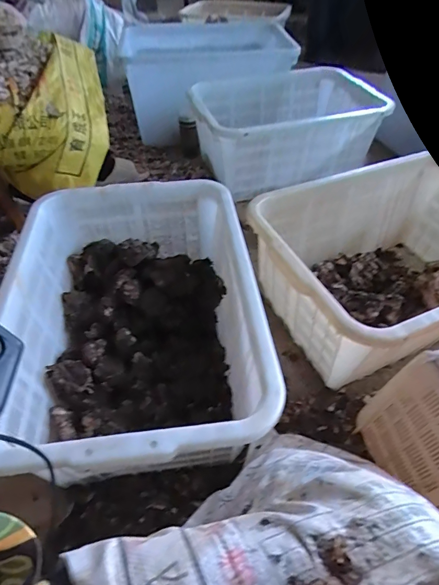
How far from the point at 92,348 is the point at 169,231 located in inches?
15.21

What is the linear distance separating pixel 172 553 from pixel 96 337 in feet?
1.80

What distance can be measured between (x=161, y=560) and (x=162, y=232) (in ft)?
2.62

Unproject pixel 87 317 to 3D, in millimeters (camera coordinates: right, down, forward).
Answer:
(-292, 55, 796)

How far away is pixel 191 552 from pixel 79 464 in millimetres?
220

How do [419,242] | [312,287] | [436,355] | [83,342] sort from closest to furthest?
[436,355] → [312,287] → [83,342] → [419,242]

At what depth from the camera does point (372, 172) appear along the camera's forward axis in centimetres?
90.7

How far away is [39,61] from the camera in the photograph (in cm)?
89.6

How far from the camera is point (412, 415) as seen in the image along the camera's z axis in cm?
58.2

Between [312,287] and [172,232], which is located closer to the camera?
[312,287]

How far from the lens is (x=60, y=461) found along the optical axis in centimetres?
44.5

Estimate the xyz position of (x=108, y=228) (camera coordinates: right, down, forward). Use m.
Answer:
(-0.279, -0.162, 0.913)

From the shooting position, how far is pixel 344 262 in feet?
3.34

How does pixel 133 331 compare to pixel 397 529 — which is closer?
pixel 397 529

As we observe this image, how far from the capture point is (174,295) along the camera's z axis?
2.727ft

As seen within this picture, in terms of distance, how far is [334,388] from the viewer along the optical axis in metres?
0.80

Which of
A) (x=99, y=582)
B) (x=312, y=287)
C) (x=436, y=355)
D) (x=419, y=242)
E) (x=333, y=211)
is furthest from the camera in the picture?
(x=419, y=242)

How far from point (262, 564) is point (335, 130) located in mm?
1206

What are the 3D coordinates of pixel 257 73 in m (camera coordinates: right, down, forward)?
(0.147, -0.835, 1.382)

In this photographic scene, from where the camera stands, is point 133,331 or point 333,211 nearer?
point 133,331

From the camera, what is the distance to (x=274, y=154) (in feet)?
3.74

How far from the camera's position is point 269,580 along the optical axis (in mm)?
266

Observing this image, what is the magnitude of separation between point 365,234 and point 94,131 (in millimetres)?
806
